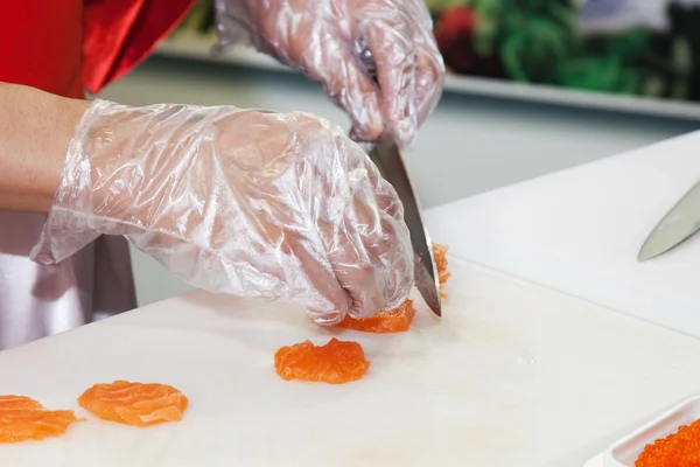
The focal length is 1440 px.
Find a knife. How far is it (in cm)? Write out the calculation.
Location: (412, 207)
Endpoints: (363, 50), (440, 314)
Size in pixels = √((440 − 363)² + (314 − 50)²) = 275 px
Real size ≈ 15.9 cm
Distance = focal length × real size / size in pixels = 1440 × 15.9 / 275 = 83.3 cm
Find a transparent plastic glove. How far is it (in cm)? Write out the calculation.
Location: (238, 206)
Endpoints: (67, 164), (410, 248)
Size in pixels = √((410 − 67)² + (248 − 164)²) = 353 px
Real size ≈ 18.1 cm
Distance = focal length × real size / size in pixels = 1440 × 18.1 / 353 = 73.8 cm
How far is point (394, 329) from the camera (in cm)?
80.2
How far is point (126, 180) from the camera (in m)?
0.73
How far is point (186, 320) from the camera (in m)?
0.81
